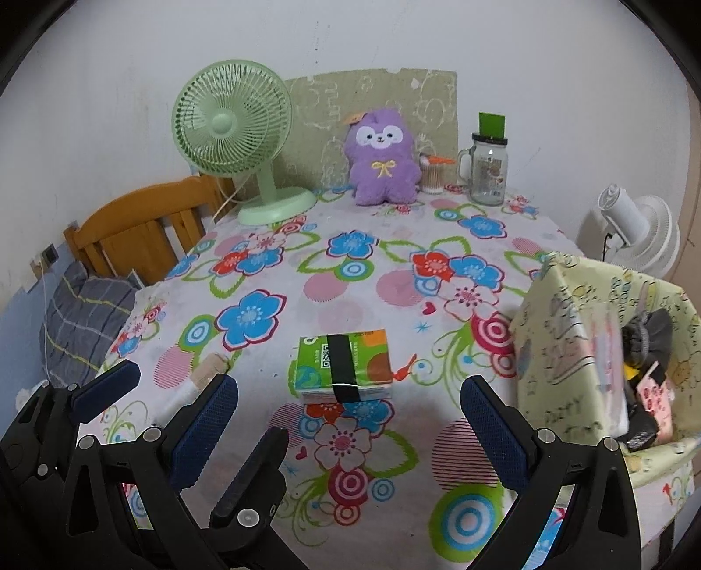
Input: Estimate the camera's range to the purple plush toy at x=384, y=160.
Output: 45.1 centimetres
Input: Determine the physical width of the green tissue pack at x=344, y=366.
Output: 7.2 centimetres
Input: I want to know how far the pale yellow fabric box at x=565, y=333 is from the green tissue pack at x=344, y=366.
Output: 15.3 centimetres
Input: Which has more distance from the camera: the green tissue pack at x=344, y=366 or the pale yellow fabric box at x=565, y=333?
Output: the green tissue pack
